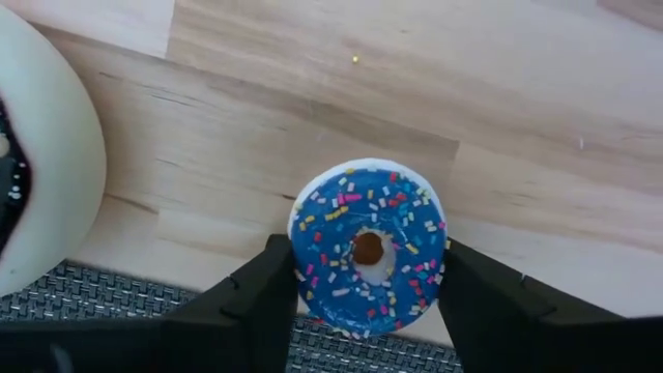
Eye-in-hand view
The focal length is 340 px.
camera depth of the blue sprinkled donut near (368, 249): 3.8 in.
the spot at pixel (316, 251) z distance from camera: 3.6 in.
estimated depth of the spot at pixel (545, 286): 2.7 in.
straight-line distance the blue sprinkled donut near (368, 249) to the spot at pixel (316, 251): 0.6 in.
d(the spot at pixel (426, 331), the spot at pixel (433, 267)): 1.4 in.
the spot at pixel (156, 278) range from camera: 4.2 in.
